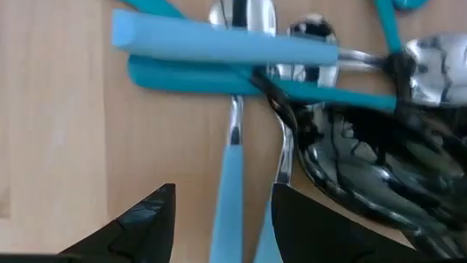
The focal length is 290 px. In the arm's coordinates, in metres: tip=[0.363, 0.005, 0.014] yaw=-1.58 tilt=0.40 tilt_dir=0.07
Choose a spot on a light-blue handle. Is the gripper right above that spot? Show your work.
Light-blue handle: pixel (226, 209)
Spot straight below the gripper: (221, 196)
Gap right in the image: about 0.002 m
Gap up in the image: about -0.006 m
Image right, in the arm's axes = (cos(yaw), sin(yaw)) = (cos(-1.58), sin(-1.58)) = (-0.009, -1.000)
Image up, in the arm's axes = (-sin(yaw), cos(yaw)) = (1.000, -0.009)
Move = gap right * image right + gap up * image up = 0.002 * (-0.009, -1.000) + (-0.006) * (1.000, -0.009) = (-0.006, -0.002) m
New position = tip + move = (0.363, 0.005) + (-0.006, -0.002) = (0.357, 0.003) m
Length of the move = sqrt((-0.006)^2 + (-0.002)^2) = 0.006 m
Lined up (within 0.02 m)? 0.006 < 0.02, so yes
